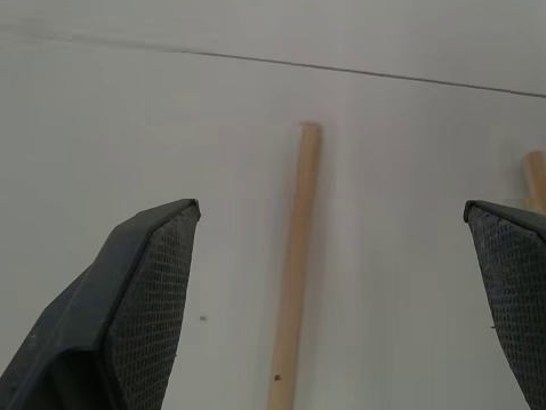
Q: What distance is the surface at (270, 66) from the camera at?
A: 18.9 centimetres
Q: How far away from the viewer does the surface at (110, 40) sit?
A: 20.4 centimetres
Q: Depth comparison between the surface at (278, 218) and the surface at (115, 33): which is farther?
A: the surface at (115, 33)
Q: how much deeper in the frame is the surface at (194, 73) than the surface at (353, 334)
A: 4.5 centimetres
Q: quick q: the surface at (374, 77) under 40 centimetres from the cam? (yes/no)
A: yes
